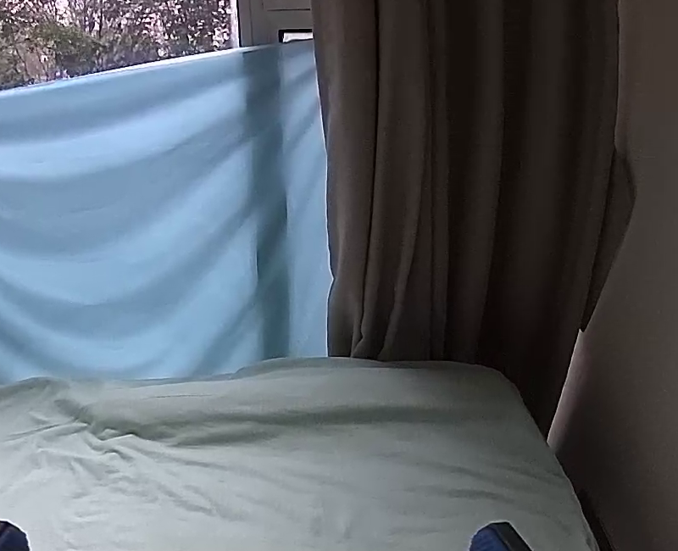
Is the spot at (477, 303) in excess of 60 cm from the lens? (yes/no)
yes

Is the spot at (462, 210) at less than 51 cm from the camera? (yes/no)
no

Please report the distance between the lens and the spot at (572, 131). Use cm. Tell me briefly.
The spot at (572, 131) is at a depth of 87.9 cm.

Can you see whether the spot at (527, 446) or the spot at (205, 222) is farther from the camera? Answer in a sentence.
Checking the spot at (527, 446) against the spot at (205, 222), the farther from the camera turns out to be the spot at (205, 222).

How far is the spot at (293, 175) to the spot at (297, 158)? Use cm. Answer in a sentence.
The spot at (293, 175) and the spot at (297, 158) sit about 3.7 cm from each other.

